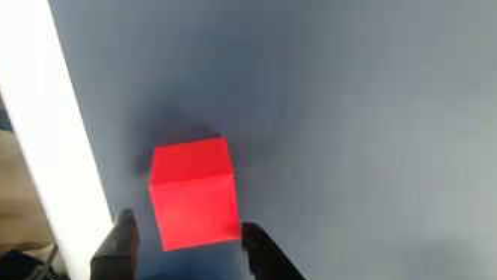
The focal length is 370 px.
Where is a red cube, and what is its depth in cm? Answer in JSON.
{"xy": [192, 173], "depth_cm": 12.6}
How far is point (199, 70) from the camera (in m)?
0.139
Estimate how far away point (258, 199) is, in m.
0.164
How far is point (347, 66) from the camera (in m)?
0.141
